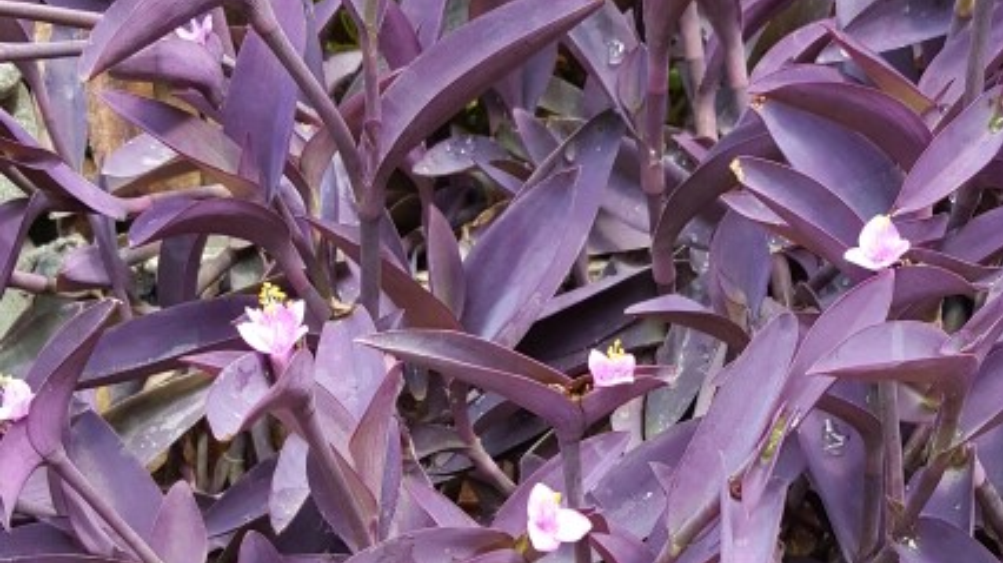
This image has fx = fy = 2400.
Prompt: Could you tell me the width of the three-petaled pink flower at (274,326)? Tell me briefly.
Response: 29mm wide.

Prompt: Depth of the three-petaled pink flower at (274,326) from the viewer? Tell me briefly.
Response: Close to 798mm.

